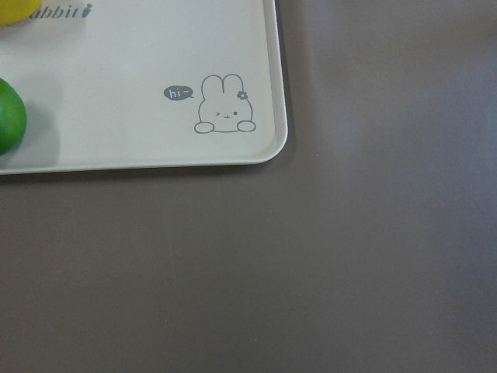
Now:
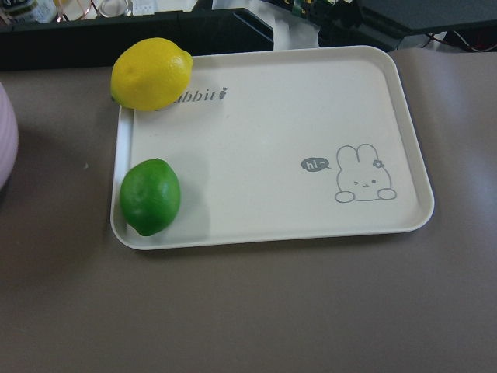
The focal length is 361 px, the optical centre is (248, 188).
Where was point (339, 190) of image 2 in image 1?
[199, 121]
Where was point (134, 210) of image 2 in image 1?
out of view
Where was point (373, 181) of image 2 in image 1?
[235, 113]
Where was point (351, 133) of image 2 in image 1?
[219, 62]
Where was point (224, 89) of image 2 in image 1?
[89, 6]
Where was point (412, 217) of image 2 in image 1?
[267, 149]
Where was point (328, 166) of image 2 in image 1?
[191, 95]
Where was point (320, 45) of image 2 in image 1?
out of view
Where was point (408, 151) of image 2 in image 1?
[273, 83]
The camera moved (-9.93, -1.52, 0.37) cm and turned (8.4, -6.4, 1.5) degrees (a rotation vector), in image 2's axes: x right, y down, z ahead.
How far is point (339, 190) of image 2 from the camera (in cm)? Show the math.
Same point in image 1: (199, 121)
Lens distortion: small
Corrected for the turn = (199, 121) rotated by (-8.4, 6.4, -1.5) degrees = (239, 176)
Disparity in x = 239 - 339 = -100 px
Pixels from centre = 239 - 248 = -9 px
Depth = (focal length × move right - pixels from centre × move ahead) / disparity = (361 × (-9.93) - (-9) × 0.37) / (-100) = (-3584.73 - (-3.33)) / (-100) = -3581.4 / (-100) = 35.8 cm
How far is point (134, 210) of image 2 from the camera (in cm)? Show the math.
Same point in image 1: out of view, so can't triangulate
Depth ≈ 31.7 cm
